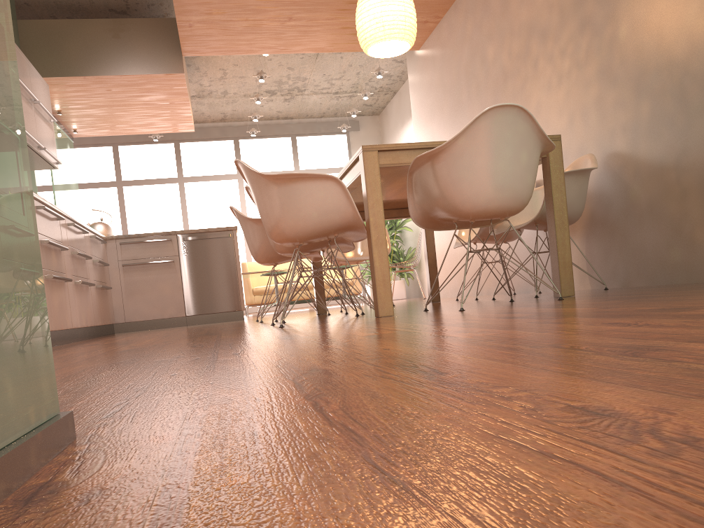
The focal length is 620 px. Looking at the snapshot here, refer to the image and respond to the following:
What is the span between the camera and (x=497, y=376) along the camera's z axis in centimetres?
70

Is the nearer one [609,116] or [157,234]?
[609,116]

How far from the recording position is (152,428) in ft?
1.90

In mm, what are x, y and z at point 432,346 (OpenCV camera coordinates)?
(151, 155, 1153)

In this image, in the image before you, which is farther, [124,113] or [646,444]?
[124,113]

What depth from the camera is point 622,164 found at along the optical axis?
3812mm

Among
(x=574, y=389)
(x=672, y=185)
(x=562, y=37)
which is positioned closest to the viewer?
(x=574, y=389)

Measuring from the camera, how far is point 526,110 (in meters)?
2.74

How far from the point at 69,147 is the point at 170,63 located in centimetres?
241

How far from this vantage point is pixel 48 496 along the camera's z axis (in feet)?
1.24

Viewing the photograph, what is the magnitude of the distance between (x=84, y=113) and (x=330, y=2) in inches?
137

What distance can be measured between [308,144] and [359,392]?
11.0 m

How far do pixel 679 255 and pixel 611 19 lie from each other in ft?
4.93

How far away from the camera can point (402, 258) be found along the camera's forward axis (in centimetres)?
981

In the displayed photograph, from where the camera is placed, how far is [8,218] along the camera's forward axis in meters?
0.49

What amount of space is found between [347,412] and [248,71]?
29.3 ft

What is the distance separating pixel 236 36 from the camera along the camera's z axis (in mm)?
6354

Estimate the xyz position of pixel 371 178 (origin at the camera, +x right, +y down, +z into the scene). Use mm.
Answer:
(94, -400, 2960)

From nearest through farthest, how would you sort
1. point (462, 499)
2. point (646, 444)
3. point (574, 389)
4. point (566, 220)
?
1. point (462, 499)
2. point (646, 444)
3. point (574, 389)
4. point (566, 220)

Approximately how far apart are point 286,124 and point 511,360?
1087cm

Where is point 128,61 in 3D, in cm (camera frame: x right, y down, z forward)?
(-230, -207, 656)

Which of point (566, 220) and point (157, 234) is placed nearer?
point (566, 220)

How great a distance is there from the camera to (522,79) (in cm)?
494
